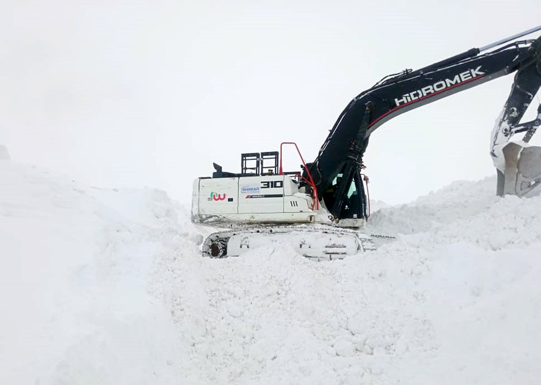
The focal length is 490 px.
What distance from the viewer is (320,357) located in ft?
15.7

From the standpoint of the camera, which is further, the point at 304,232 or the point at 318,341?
the point at 304,232

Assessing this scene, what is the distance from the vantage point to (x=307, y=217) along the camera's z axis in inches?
356

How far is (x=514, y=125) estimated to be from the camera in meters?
9.80

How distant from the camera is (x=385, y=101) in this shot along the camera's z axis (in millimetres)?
9914

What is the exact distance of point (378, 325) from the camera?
16.9ft

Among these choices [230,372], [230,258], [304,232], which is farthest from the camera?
[304,232]

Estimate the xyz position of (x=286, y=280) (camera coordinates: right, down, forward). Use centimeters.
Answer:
(20, 109, 614)

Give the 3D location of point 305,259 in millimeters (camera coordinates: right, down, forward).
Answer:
(483, 934, 6898)

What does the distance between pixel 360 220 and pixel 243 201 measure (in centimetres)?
232

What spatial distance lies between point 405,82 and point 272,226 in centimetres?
395

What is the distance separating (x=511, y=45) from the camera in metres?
9.95

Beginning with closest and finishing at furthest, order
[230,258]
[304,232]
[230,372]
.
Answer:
[230,372] → [230,258] → [304,232]

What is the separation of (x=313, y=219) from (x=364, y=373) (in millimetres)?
4710

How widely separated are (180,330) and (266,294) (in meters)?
1.23

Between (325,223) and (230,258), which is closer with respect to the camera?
(230,258)

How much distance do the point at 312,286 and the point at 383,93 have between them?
5.32m

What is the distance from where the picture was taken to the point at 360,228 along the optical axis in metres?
9.72

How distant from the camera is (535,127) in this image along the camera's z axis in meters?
9.63

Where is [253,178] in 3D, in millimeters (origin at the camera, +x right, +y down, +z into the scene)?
(-315, -271, 9297)

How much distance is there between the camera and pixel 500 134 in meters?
9.84

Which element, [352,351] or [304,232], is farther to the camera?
[304,232]

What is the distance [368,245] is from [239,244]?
90.0 inches
